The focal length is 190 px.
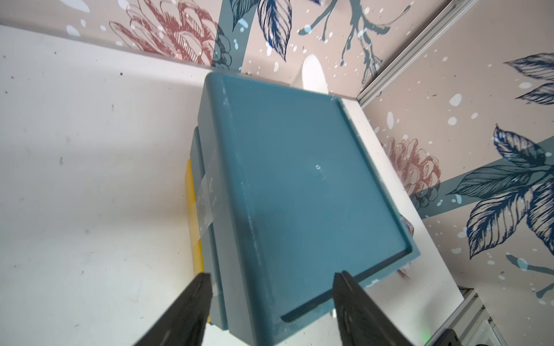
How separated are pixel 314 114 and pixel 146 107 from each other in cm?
34.6

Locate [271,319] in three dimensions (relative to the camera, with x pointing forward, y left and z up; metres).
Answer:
(0.114, 0.001, -0.083)

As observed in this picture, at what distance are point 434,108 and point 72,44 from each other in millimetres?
1007

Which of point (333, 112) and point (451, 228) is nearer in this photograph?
point (333, 112)

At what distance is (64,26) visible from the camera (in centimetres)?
40.0

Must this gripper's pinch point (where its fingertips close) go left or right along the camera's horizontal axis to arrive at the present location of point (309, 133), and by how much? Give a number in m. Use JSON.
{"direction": "right", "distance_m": 0.039}

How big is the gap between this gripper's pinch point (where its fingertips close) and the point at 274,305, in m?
0.037

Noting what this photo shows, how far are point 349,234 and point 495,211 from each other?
0.709 metres

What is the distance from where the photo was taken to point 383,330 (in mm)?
60

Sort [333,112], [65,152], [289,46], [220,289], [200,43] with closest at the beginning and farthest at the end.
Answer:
[220,289] < [333,112] < [65,152] < [200,43] < [289,46]

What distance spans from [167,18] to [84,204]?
408 millimetres

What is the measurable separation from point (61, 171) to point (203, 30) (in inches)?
16.28

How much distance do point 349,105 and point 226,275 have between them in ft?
2.583

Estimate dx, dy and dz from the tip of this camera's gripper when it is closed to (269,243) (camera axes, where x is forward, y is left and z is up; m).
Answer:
(0.041, 0.003, 0.002)

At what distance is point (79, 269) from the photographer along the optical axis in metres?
0.246

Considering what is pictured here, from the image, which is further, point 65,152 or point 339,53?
point 339,53

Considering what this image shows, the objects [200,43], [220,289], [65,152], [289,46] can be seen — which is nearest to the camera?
[220,289]

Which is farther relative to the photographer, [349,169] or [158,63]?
[158,63]

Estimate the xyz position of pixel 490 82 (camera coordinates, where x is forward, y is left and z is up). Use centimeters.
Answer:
(56.6, -63.3, 23.7)

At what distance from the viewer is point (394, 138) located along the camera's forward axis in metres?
0.801

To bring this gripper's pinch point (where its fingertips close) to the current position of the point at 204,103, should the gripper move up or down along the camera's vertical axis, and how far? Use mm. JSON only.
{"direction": "up", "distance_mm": 111}

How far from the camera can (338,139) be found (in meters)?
0.232

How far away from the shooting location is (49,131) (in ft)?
0.984

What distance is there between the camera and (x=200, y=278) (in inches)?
3.39

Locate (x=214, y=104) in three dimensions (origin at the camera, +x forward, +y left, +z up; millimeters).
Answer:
(171, 52, 53)

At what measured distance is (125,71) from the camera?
0.406 meters

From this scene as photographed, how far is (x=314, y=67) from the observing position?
16.66 inches
